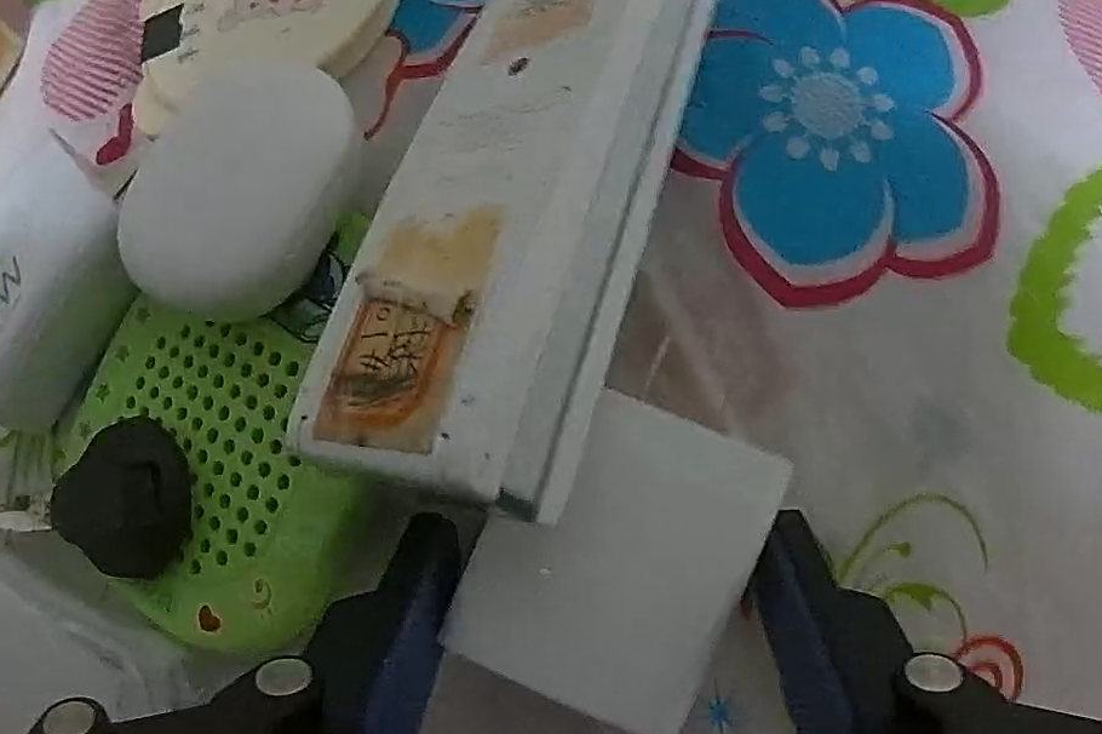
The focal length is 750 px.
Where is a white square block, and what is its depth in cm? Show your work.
Location: (624, 581)
Endpoints: (552, 700), (677, 417)
Span in pixels = sqrt((677 - 552)^2 + (700 - 417)^2) = 309 px
Physical span: about 4.7 cm
Depth = focal length * physical span / span in pixels = 750 * 4.7 / 309 = 11.4 cm
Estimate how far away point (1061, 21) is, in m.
0.153
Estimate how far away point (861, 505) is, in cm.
12.4
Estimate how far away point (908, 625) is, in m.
0.117
